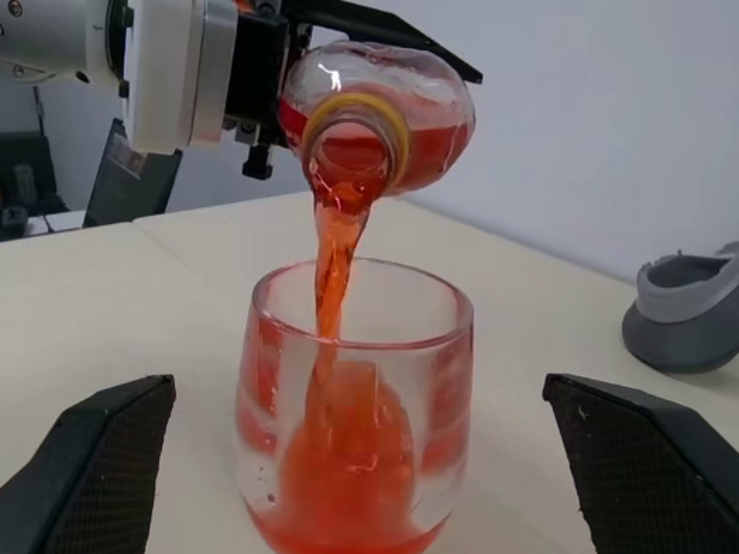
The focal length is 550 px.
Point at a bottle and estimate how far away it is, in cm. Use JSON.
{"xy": [377, 119], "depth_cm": 16.2}
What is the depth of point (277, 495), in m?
0.154
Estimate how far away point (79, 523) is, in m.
0.064
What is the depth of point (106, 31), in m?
0.202
